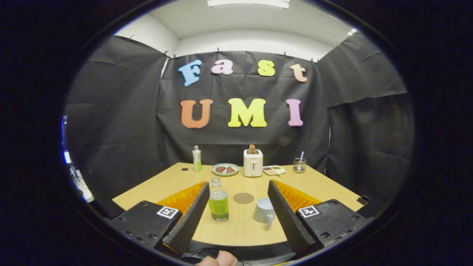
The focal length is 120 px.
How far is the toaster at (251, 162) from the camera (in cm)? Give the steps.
True size ≈ 12.4 cm
Endpoints: (243, 162), (262, 162)
Size in the image = 262 - 243 = 19 px
Depth = focal length * true size / size in the image = 120 * 12.4 / 19 = 78.3 cm
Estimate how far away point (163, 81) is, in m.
0.95
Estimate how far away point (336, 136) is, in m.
0.92
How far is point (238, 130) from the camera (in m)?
1.07
